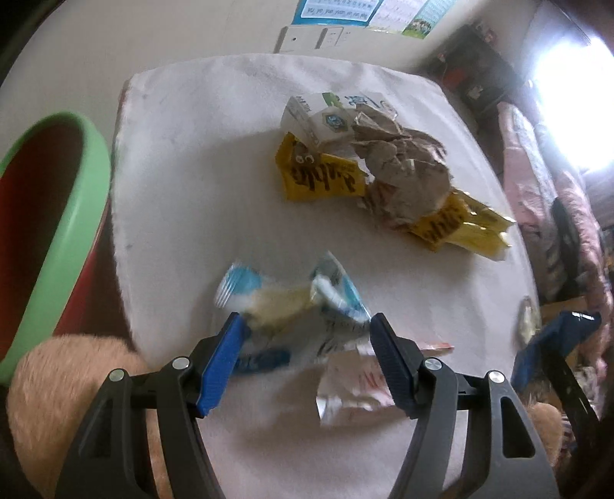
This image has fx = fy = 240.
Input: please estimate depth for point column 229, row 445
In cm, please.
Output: Somewhere near 10.4cm.
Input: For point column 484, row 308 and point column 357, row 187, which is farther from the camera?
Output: Point column 484, row 308 is further.
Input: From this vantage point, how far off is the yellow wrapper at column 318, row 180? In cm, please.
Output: It's 15.3cm away.
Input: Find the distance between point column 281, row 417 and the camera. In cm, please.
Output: About 12.0cm.
